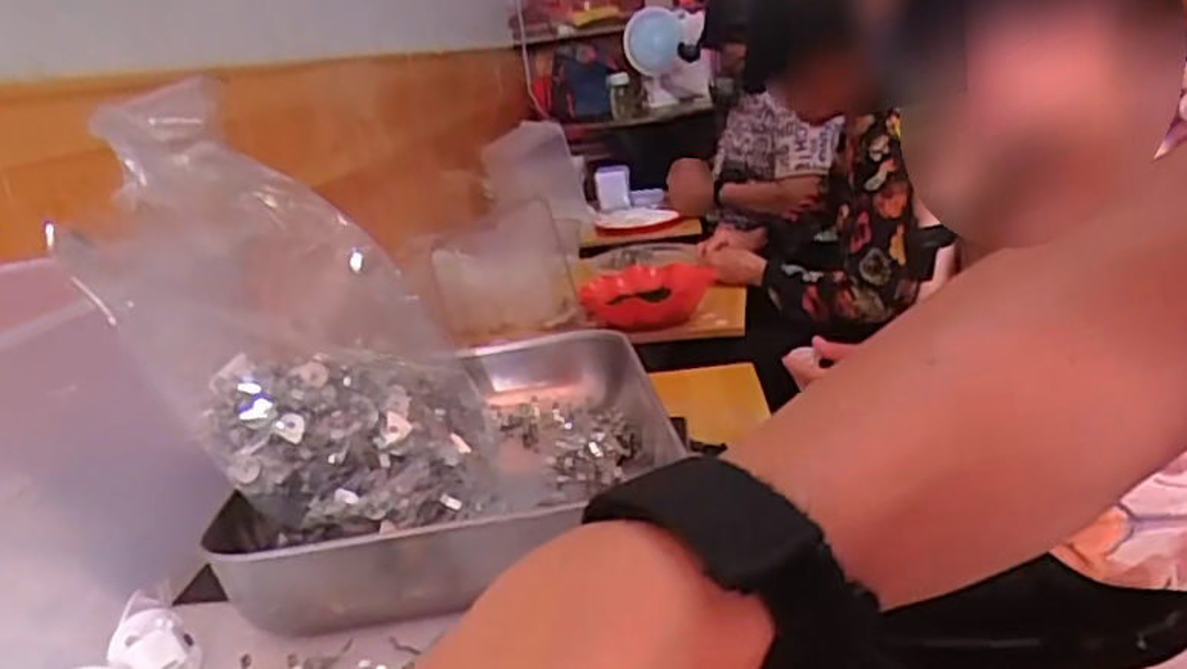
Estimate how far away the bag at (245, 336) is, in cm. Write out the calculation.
Edges: (102, 105), (428, 522)
True size: about 24.0 cm
Size in the image = sqrt((428 - 102)^2 + (522 - 105)^2) = 529 px
Focal length: about 910 px
Depth = focal length * true size / size in the image = 910 * 24.0 / 529 = 41.3 cm
